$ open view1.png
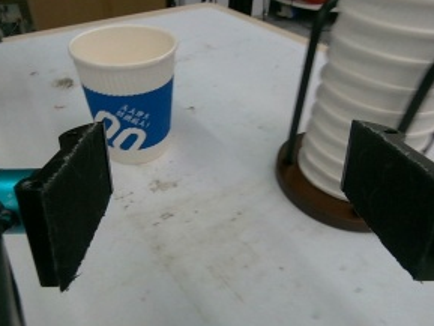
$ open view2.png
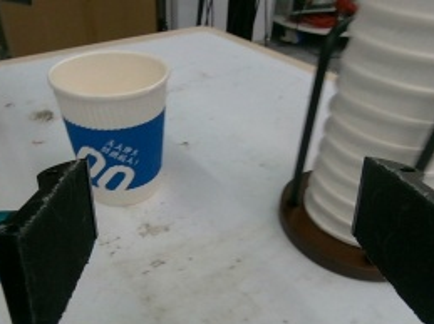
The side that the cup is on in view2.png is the left.
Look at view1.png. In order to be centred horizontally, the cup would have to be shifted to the right.
